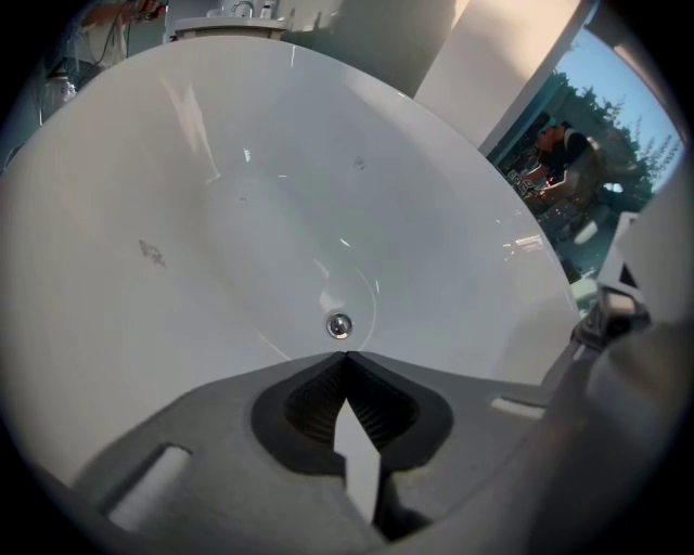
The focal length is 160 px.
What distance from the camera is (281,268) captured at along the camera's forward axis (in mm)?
439

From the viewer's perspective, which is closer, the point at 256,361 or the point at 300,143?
the point at 256,361

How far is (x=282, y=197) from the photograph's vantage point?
50.9cm

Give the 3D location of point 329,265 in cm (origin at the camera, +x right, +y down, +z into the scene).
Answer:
(-4.9, -2.9, 46.5)

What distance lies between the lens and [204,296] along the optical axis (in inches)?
12.84

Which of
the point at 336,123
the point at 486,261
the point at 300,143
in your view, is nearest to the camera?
the point at 486,261

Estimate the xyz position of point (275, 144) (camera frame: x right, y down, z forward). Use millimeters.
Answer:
(-262, -488, 488)

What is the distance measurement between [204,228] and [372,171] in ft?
1.74

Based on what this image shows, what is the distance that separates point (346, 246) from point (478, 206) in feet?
1.14

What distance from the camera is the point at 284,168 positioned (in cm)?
51.5

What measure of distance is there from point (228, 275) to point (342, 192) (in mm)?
402

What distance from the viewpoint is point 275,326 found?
1.249 feet

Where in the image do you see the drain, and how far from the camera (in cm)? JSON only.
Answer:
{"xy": [341, 323], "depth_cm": 41.8}

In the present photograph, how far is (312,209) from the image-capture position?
1.630 ft

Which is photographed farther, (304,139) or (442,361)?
(304,139)

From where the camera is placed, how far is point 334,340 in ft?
1.31

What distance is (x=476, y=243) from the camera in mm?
303

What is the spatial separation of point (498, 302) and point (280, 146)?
2.711ft
